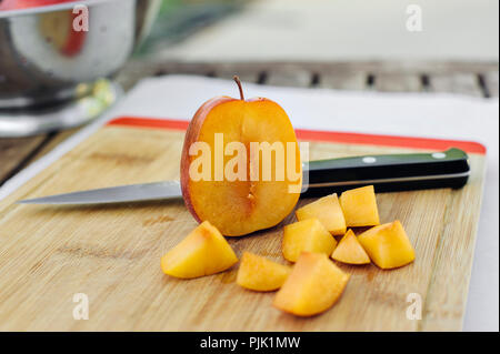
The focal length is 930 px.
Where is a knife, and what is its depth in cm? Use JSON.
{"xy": [315, 179], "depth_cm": 41.3}
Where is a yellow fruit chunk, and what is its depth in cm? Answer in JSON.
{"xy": [199, 254], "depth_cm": 35.7}
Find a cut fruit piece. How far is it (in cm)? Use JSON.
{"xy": [240, 164], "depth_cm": 38.2}
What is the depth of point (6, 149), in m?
0.505
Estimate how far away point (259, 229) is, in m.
0.390
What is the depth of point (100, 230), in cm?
39.8
